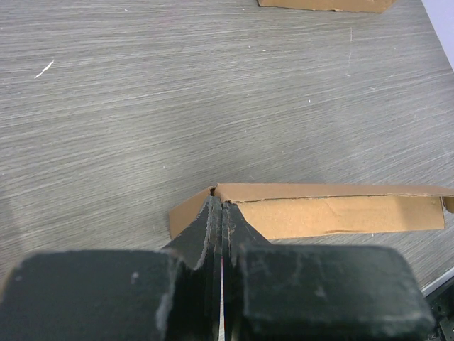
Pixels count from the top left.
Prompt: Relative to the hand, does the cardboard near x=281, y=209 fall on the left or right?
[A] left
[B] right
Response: [B] right

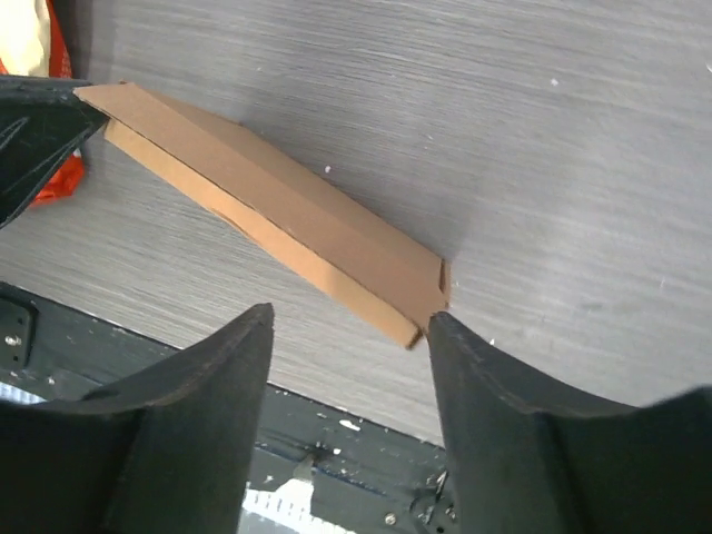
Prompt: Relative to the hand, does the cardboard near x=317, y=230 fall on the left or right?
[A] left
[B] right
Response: [A] left

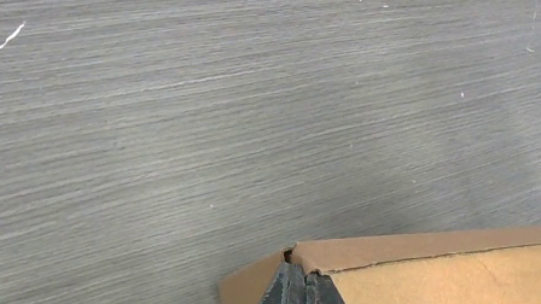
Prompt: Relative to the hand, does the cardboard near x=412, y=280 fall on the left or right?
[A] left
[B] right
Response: [B] right

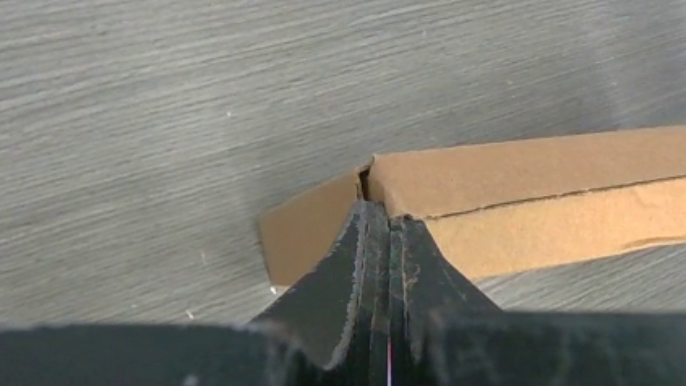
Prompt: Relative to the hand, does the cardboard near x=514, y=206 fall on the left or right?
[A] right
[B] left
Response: [A] right

